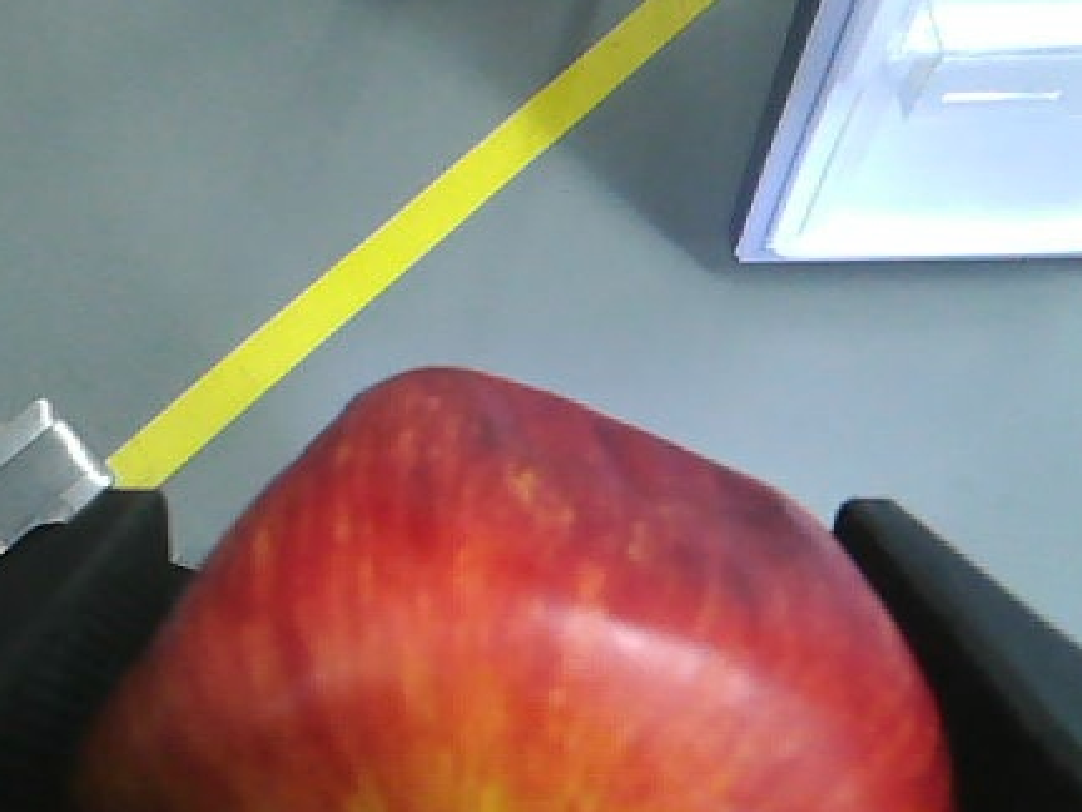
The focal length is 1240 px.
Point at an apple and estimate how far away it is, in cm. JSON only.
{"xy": [512, 657], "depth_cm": 8.4}
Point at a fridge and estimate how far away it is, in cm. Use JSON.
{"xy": [1045, 56], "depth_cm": 79.5}
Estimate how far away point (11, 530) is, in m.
1.127
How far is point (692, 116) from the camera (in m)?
1.314
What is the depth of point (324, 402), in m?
1.184
